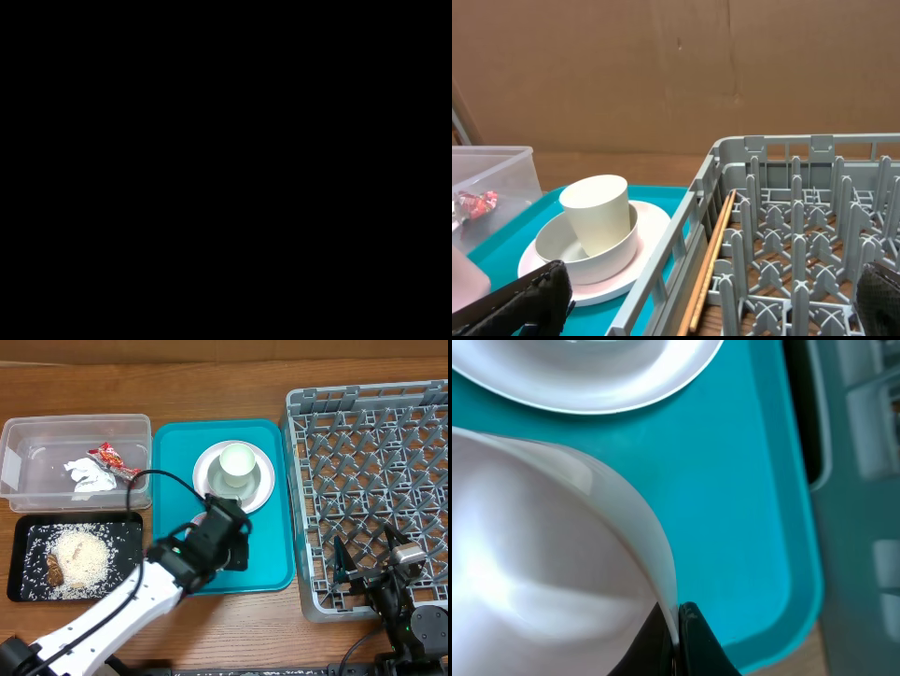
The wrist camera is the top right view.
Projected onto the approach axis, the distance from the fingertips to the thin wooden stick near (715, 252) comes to twenty centimetres.
